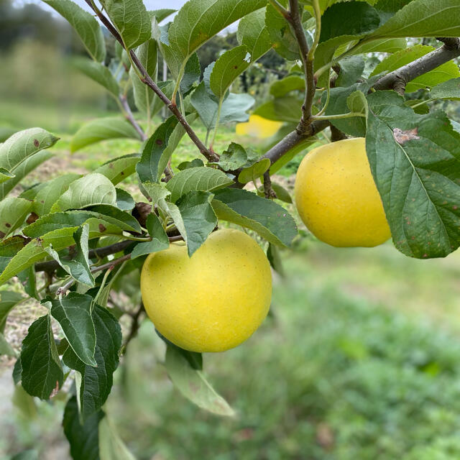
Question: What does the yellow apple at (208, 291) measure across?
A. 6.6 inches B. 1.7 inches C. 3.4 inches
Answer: C. 3.4 inches

